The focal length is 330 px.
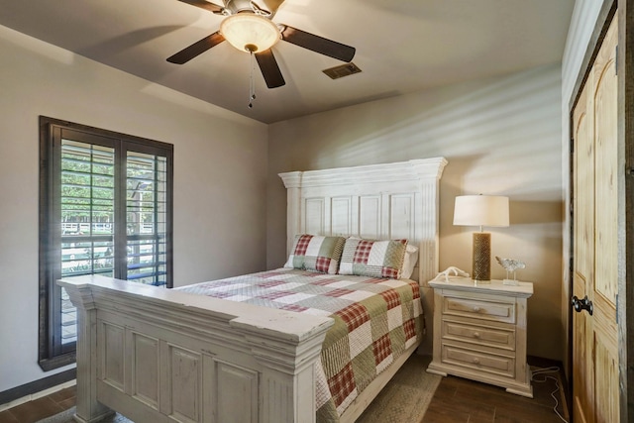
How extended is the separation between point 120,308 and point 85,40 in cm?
205

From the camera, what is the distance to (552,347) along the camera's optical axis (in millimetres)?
2713

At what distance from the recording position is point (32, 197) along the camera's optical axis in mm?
2393

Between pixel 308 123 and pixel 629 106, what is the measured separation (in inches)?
139

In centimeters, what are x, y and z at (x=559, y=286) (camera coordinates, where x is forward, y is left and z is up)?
(270, -200, -62)

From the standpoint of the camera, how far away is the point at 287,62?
278cm

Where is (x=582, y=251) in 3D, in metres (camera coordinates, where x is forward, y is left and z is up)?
(1.70, -1.39, -0.21)

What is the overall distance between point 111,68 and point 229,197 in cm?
170

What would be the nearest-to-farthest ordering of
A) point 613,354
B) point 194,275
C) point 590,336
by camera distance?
1. point 613,354
2. point 590,336
3. point 194,275

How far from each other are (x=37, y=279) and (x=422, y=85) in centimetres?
366

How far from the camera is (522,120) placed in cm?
287

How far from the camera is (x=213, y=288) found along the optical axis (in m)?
2.39

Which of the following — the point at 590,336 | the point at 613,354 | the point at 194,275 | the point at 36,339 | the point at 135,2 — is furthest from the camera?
the point at 194,275

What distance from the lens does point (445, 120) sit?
10.6 feet

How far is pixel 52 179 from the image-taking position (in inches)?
97.0

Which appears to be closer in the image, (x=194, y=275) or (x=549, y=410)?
(x=549, y=410)

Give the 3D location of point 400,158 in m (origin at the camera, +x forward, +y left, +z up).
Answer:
(3.46, -0.89, 0.57)

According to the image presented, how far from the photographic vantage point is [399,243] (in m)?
3.04

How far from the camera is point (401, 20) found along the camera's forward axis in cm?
218

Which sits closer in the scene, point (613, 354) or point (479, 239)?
point (613, 354)

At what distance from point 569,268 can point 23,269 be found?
3810mm

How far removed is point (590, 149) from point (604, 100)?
369mm

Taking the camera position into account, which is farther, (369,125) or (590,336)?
(369,125)
